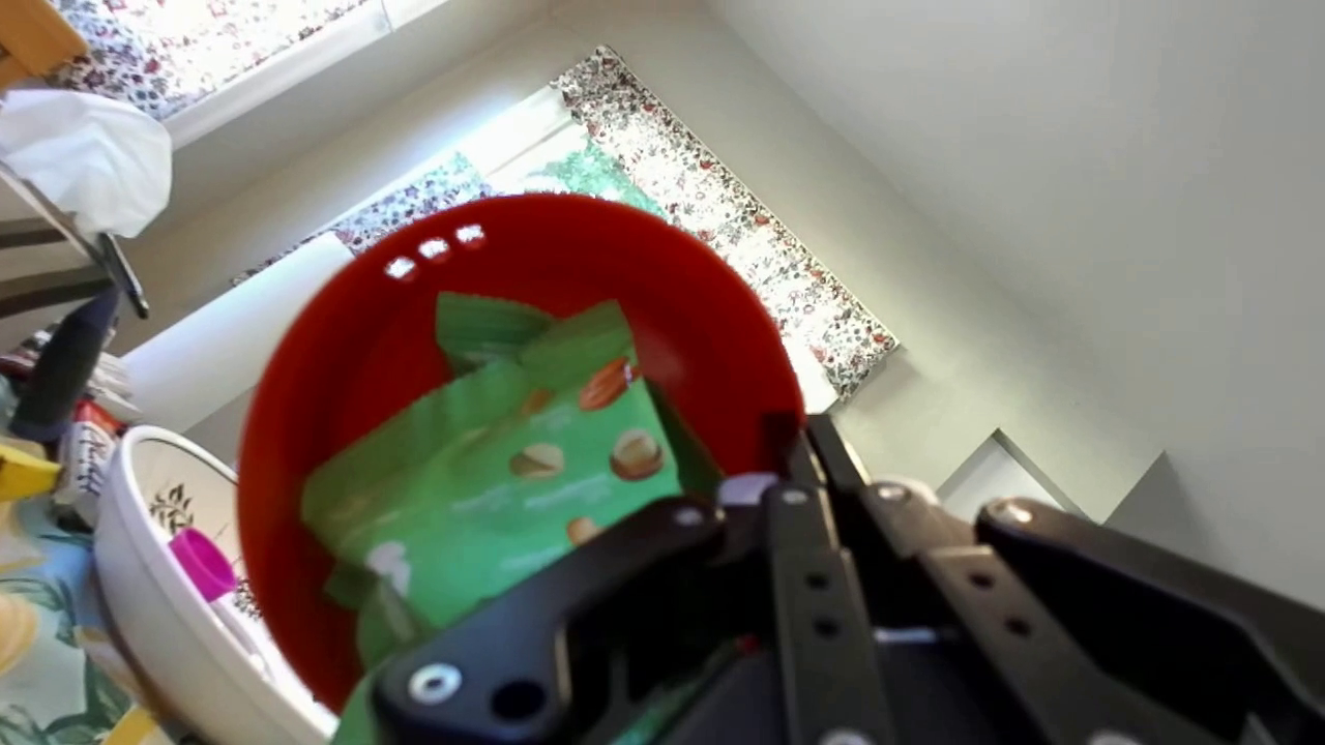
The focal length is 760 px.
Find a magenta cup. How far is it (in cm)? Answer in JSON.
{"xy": [200, 557], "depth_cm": 58.2}
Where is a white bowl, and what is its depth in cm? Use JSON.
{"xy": [232, 689], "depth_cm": 42.6}
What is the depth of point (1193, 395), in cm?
205.4
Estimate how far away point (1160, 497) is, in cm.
232.9
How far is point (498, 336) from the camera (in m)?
0.18
